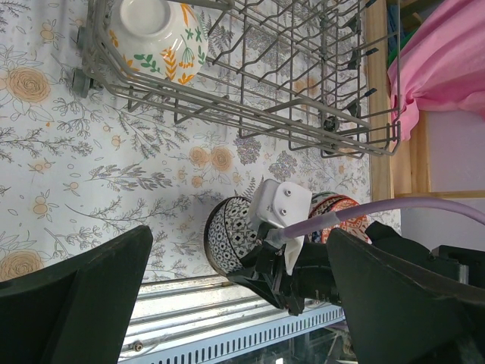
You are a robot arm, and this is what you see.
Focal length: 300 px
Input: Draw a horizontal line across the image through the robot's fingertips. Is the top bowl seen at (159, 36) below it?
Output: no
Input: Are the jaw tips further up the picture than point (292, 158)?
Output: no
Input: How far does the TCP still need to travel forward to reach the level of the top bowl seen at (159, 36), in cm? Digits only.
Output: 22.7
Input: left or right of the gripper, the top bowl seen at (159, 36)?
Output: left
